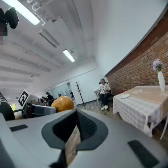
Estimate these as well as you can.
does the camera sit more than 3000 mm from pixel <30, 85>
yep
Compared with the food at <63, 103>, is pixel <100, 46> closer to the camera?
nope
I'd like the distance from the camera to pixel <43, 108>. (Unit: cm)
Maybe 12.8 cm.
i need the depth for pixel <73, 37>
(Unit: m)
1.967 m.
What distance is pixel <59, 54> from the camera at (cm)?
Looks like 290.2 cm.
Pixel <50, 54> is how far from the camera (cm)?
The camera is 265.5 cm from pixel <50, 54>.
